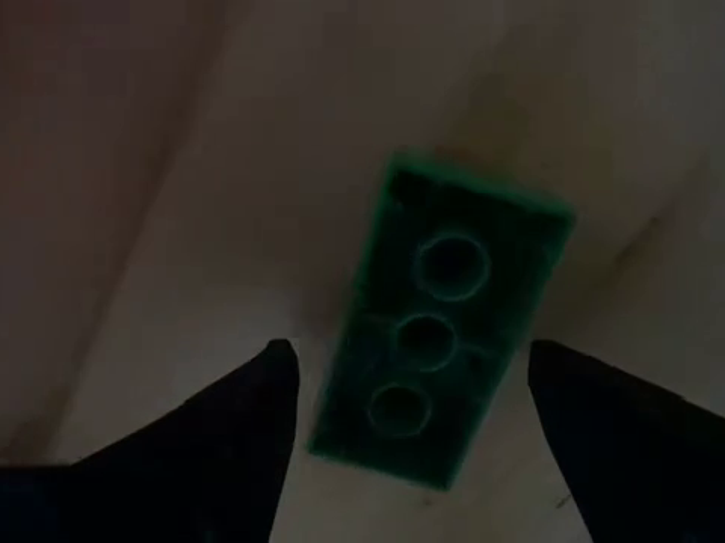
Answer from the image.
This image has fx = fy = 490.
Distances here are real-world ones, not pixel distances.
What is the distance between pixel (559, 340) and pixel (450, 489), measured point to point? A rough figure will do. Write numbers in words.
Two inches
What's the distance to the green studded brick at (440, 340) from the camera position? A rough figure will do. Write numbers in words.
Five inches
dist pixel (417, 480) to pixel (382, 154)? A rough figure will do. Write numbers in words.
Three inches
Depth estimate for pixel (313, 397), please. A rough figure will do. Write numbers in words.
Five inches
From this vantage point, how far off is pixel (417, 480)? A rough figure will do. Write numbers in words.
Five inches
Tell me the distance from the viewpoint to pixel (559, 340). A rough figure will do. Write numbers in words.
Five inches
